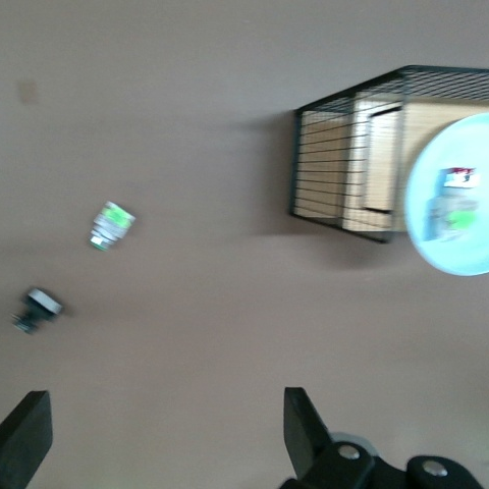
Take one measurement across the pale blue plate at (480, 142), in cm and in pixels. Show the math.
Physical span ≈ 17.6 cm
Edge pixels: (461, 120), (461, 274)
Span in pixels = 274 - 120 = 154 px
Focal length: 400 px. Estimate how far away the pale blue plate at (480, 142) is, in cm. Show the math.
Distance from the camera = focal length * physical span / span in pixels = 400 * 17.6 / 154 = 45.7 cm
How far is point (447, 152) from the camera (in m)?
0.442
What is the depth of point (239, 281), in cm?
61.7
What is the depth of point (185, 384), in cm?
63.9
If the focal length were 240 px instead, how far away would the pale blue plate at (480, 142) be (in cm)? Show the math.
Distance from the camera = focal length * physical span / span in pixels = 240 * 17.6 / 154 = 27.4 cm
